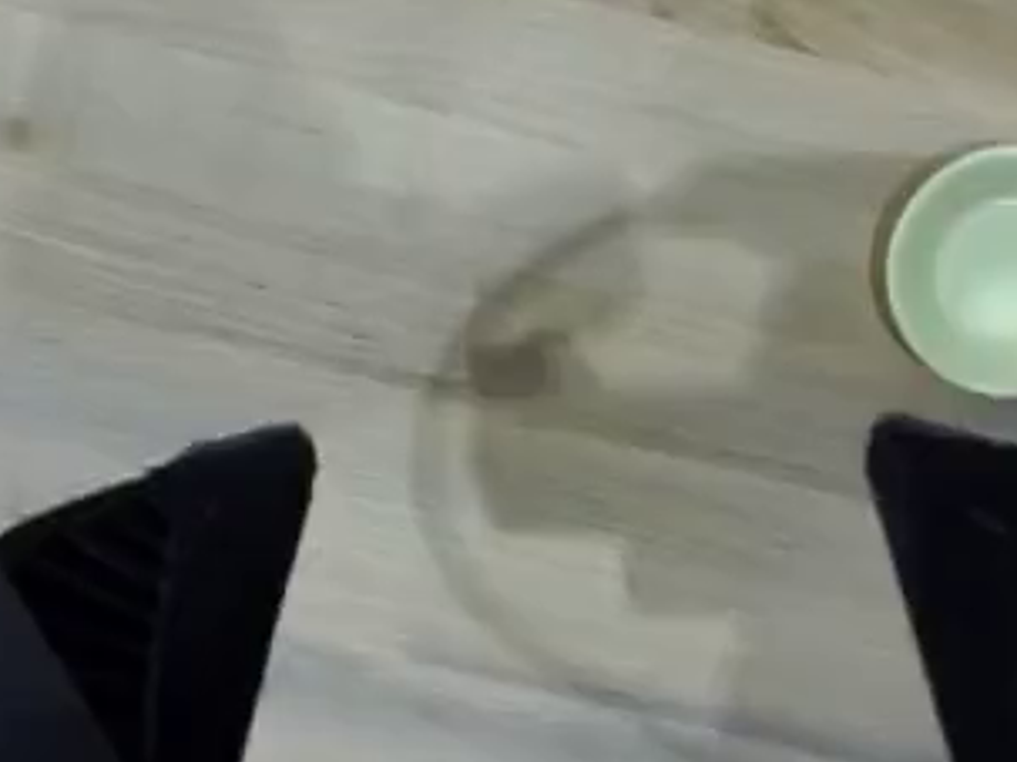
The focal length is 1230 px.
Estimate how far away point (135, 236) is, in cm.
40.6
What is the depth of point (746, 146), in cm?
39.7
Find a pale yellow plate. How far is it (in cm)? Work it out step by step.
Pixel: (1011, 270)
Opposite edges: (1008, 146), (1008, 397)
Apparent span = 397 − 146 = 251 px
True span ≈ 7.9 cm
Distance from the camera = focal length × true span ÷ apparent span = 1230 × 7.9 ÷ 251 = 38.7 cm
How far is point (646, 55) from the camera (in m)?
0.40
